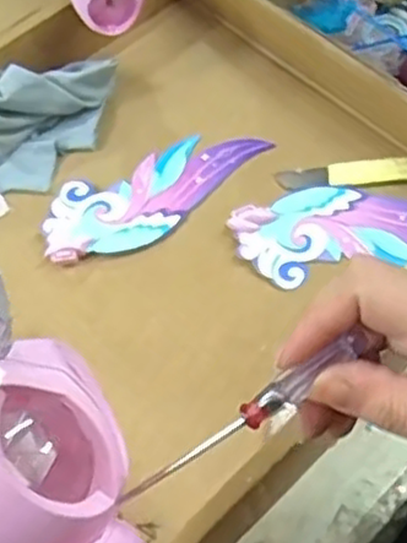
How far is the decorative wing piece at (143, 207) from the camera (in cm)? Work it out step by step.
Endpoints: (41, 231), (274, 146)
Physical size ≈ 17.7 cm
Apparent size = √((274 - 41)² + (231 - 146)²) = 248 px
Focal length ≈ 780 px
Depth = focal length · physical size / apparent size = 780 · 17.7 / 248 = 55.7 cm
